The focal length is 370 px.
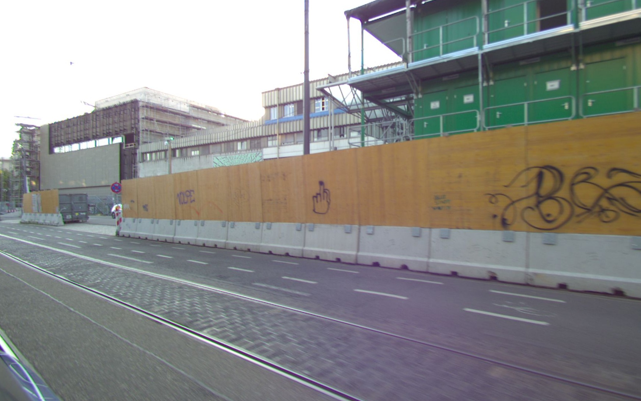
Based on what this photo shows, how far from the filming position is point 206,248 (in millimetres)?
14394

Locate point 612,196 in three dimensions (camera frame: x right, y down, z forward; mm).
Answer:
(4940, -61, 6175)

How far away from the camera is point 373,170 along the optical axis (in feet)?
30.6

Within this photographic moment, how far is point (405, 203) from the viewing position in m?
8.79

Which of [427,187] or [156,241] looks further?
[156,241]

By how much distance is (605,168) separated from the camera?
20.6ft

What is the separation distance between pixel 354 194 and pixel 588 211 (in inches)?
200

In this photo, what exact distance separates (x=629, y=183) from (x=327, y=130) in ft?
126

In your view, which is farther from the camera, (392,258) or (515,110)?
(515,110)

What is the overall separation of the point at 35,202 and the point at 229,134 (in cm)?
2362

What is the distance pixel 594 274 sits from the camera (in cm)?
632

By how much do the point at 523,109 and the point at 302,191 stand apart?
7499 mm

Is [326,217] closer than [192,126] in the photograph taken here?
Yes

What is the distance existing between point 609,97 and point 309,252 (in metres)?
9.54

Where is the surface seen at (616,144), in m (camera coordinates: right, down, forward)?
(5.02, -0.93, 6.18)

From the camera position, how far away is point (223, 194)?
1383cm

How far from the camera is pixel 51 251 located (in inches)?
527

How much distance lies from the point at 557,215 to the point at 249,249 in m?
9.08

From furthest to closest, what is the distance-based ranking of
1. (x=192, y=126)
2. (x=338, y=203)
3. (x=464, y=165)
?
(x=192, y=126)
(x=338, y=203)
(x=464, y=165)

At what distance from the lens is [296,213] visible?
11.3 meters

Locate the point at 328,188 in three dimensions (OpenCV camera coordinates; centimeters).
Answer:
(23, -32, 1034)

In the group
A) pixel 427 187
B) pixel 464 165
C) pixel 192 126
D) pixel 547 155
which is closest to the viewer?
pixel 547 155

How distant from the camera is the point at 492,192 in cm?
748
